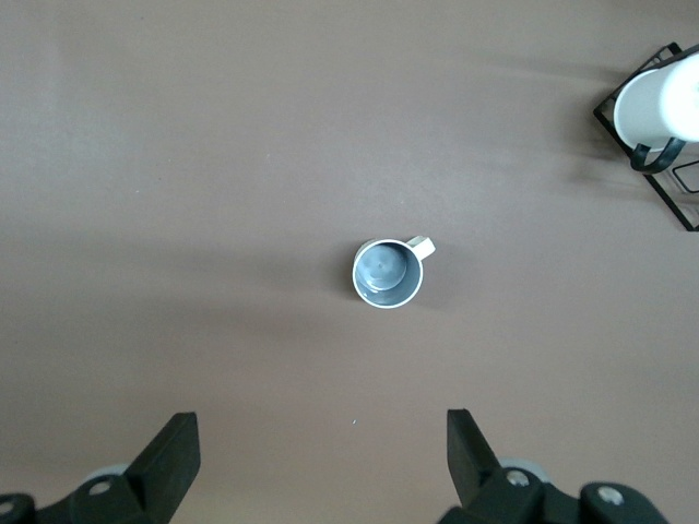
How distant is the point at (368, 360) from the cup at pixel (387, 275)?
5.1 inches

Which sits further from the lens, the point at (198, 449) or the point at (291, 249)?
The point at (291, 249)

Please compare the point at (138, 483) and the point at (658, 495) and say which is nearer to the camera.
The point at (138, 483)

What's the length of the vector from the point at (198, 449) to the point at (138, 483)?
1.5 inches

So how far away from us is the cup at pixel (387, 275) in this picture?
23.0 inches

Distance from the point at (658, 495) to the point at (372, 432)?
17.7 inches

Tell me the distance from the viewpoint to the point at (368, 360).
24.1 inches

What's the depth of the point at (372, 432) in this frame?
24.6 inches

